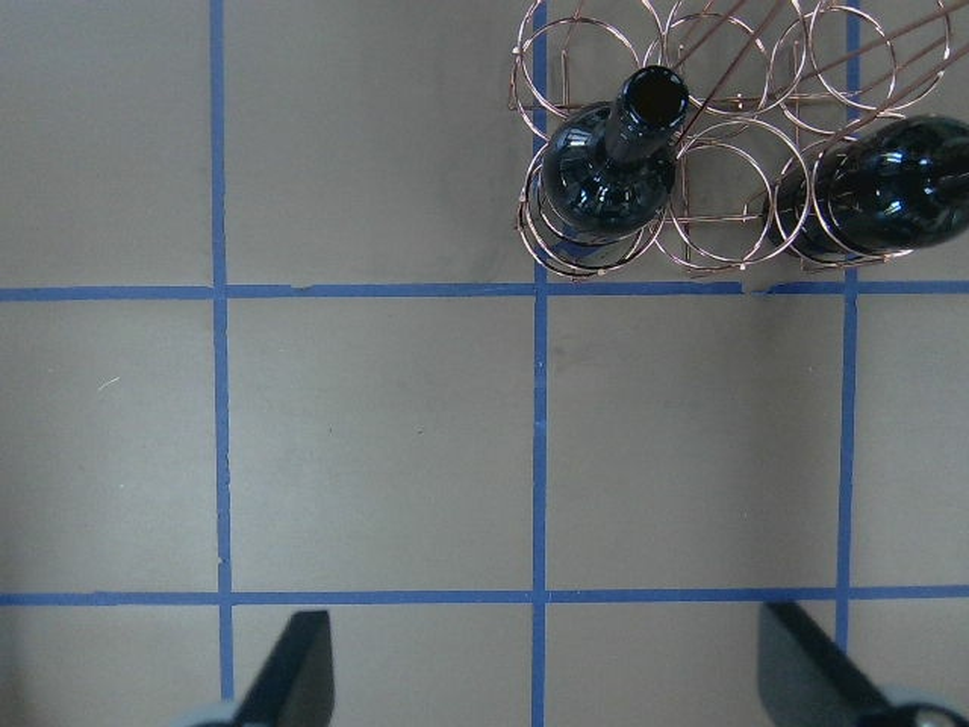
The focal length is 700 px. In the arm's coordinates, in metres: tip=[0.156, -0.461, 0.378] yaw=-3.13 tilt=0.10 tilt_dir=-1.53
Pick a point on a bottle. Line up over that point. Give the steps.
Bottle: at (610, 159)
Where the gripper would land: (507, 440)
Offset right in the picture ≈ 0.049 m
Offset up in the picture ≈ 0.157 m
Picture right, in the arm's axes = (cos(yaw), sin(yaw)) = (cos(-3.13), sin(-3.13)) = (-1.000, -0.012)
Picture up, in the arm's axes = (-sin(yaw), cos(yaw)) = (0.012, -1.000)
Move = offset right × picture right + offset up × picture up = 0.049 × (-1.000, -0.012) + 0.157 × (0.012, -1.000) = (-0.047, -0.158) m
New position = tip + move = (0.156, -0.461) + (-0.047, -0.158) = (0.109, -0.619) m
Length of the move = √((-0.047)² + (-0.158)²) = 0.165 m
Lined up before the move (within 0.02 m)? 0.165 ≥ 0.02, so no
